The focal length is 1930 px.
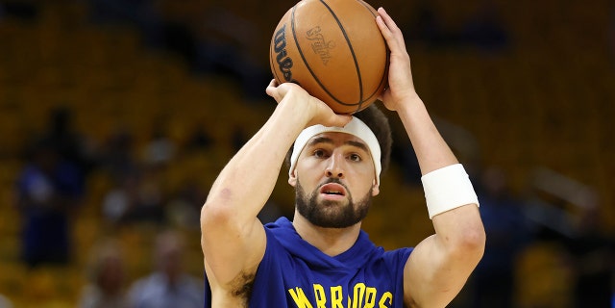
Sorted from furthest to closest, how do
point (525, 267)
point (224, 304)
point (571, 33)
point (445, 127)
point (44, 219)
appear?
1. point (571, 33)
2. point (445, 127)
3. point (525, 267)
4. point (44, 219)
5. point (224, 304)

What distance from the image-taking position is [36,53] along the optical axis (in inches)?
975

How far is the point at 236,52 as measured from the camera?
29.4m

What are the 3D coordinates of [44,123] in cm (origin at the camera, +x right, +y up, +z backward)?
(-296, 34, -2167)

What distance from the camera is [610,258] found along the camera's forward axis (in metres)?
18.0

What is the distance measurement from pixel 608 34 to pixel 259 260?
2600cm

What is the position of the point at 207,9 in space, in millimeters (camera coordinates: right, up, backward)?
(-1574, 2267, -30203)

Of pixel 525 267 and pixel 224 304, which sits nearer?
pixel 224 304

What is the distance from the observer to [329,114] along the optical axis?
7273 mm

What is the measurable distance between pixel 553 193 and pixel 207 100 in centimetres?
469

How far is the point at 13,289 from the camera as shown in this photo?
16.9 meters

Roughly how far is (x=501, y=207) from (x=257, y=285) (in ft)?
38.2

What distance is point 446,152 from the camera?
750cm

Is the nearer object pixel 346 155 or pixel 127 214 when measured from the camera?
pixel 346 155

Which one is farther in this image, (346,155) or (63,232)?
(63,232)

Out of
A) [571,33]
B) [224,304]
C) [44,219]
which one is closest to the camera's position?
[224,304]

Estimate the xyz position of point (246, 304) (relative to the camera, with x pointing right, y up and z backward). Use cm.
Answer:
(-23, -55, -711)

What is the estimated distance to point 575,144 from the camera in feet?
87.7

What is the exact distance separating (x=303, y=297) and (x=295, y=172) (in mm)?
764

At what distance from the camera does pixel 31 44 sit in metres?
25.0

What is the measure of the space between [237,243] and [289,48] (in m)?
0.95

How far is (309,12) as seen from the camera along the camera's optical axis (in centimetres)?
738

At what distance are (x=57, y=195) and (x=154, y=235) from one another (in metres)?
1.04
